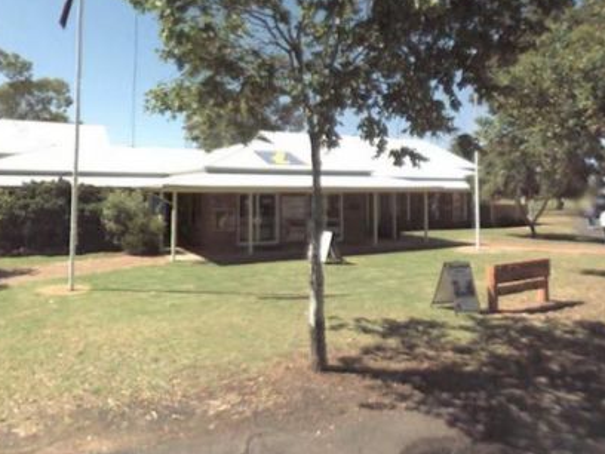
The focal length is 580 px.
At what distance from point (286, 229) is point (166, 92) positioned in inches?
629

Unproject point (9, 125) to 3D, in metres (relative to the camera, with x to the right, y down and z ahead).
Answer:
(-17.42, -6.04, 33.13)

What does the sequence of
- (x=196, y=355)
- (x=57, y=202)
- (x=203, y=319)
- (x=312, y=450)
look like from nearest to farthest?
(x=312, y=450), (x=196, y=355), (x=203, y=319), (x=57, y=202)

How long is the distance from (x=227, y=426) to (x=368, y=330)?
153 inches

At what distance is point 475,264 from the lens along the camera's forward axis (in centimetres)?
1748

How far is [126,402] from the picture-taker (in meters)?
5.75

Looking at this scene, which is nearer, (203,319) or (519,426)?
(519,426)

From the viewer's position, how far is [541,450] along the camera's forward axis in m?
4.93

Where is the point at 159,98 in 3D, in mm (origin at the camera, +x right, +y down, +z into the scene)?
(-1632, -1460, 6473)

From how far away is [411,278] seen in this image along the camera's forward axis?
14118 millimetres

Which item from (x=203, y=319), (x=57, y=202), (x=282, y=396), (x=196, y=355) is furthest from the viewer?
(x=57, y=202)

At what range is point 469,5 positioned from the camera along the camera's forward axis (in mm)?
5835

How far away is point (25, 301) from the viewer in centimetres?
1076

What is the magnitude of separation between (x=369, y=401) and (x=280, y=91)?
347 cm

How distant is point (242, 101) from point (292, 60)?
82 centimetres

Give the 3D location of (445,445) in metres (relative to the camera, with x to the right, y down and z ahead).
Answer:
(1.20, 1.84, 4.97)

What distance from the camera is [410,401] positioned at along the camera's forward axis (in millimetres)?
5947

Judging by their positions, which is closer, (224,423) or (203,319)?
(224,423)

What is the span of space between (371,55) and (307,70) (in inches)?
27.2

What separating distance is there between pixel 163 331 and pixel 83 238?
13.1 meters

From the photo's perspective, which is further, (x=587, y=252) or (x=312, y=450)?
(x=587, y=252)

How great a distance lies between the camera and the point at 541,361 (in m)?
7.48

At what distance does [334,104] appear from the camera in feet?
18.6
